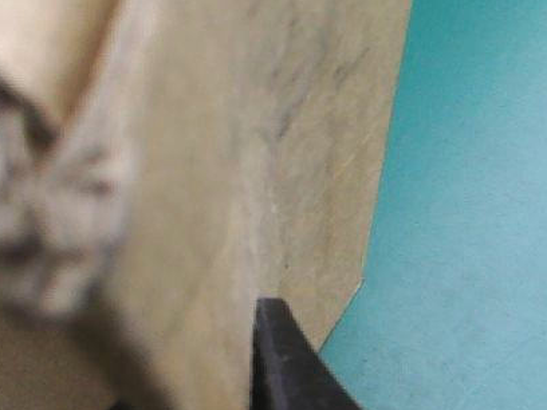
Tell me the distance between the camera and point (x=417, y=106). (Unit: metres) Tell me briefly.
Maybe 0.259 m.
Tell me the distance between the camera and point (x=485, y=111). (Unit: metres) Tell me briefly.
Maybe 0.255 m.
Tell me the distance between the camera and point (x=456, y=133). (Unit: metres) Tell me briefly.
Maybe 0.252 m.
Tell me the distance between the camera and point (x=404, y=126). (Unit: metres) Tell me briefly.
Maybe 0.255 m.
Tell me the distance between the camera and point (x=412, y=59). (Unit: metres) Tell me briefly.
Maybe 0.270 m.
Tell me the distance between the camera and point (x=475, y=351). (Unit: metres) Tell me briefly.
Maybe 0.212 m.
Find the distance between point (x=515, y=70) and the camera. (Unit: metres) Tell me briefly.
0.263 m or so.
